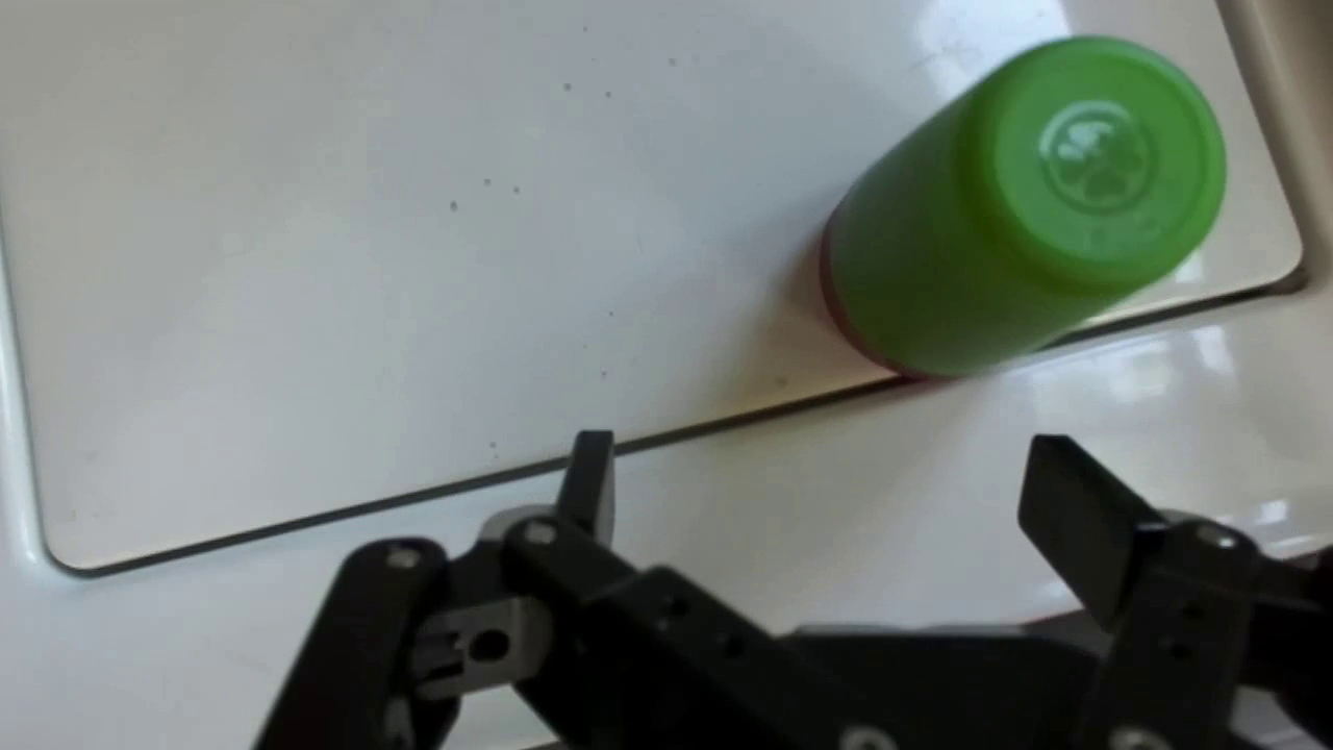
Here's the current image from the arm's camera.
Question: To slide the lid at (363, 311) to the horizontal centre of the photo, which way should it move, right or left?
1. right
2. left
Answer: 1.

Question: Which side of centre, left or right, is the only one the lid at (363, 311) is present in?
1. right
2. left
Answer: 2.

